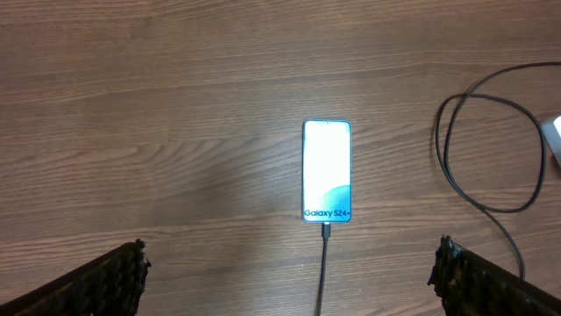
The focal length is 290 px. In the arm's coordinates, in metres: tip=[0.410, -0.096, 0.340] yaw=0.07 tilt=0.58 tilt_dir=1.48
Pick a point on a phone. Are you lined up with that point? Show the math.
Phone: at (328, 149)
Going straight down, the gripper lands at: (256, 207)
Error right in the picture: about 0.110 m
Error up in the picture: about 0.091 m
Picture right, in the arm's axes = (cos(yaw), sin(yaw)) = (cos(0.07), sin(0.07)) = (0.998, 0.070)
Picture up, in the arm's axes = (-sin(yaw), cos(yaw)) = (-0.070, 0.998)
Move = error right * picture right + error up * picture up = 0.110 * (0.998, 0.070) + 0.091 * (-0.070, 0.998) = (0.103, 0.099) m
Goal = tip + move = (0.410, -0.096) + (0.103, 0.099) = (0.513, 0.003) m
Distance to move = sqrt(0.103^2 + 0.099^2) = 0.143 m
Lined up (within 0.02 m)? 0.143 >= 0.02, so no
